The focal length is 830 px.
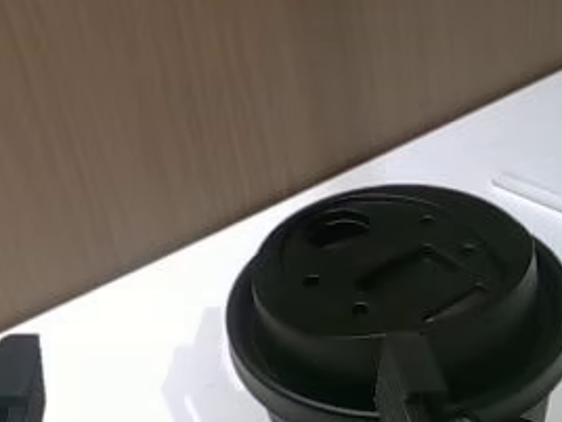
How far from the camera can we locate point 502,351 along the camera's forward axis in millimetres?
195

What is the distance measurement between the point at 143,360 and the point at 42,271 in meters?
0.073

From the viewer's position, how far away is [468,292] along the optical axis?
0.198m

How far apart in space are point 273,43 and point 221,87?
0.114 feet

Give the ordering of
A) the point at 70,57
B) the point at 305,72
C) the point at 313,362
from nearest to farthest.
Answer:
the point at 313,362 < the point at 70,57 < the point at 305,72

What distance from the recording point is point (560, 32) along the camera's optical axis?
52.1 centimetres

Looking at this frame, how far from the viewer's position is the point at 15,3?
33.0cm

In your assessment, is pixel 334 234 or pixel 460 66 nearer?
pixel 334 234

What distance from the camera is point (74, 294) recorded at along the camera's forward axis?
40.4 cm

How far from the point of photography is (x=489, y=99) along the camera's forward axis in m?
0.511

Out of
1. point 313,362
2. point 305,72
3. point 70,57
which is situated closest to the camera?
point 313,362

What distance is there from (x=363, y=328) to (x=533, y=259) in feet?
0.157

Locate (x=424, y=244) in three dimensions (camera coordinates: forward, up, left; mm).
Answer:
(216, -8, -36)

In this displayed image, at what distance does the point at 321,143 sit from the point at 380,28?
6.8 cm

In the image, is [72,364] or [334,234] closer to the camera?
[334,234]

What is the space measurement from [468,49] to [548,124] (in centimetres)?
6.1

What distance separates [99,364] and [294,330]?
18.7 cm

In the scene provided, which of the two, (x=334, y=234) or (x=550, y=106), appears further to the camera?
(x=550, y=106)

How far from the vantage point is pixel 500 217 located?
22.2 cm

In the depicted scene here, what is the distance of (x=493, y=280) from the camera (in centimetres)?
20.1

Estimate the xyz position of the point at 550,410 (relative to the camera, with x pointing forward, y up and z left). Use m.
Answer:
(0.303, -0.070, -0.093)

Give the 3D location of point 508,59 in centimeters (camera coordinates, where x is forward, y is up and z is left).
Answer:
(50.6, 9.0, -13.3)

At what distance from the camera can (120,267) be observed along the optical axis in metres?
0.413
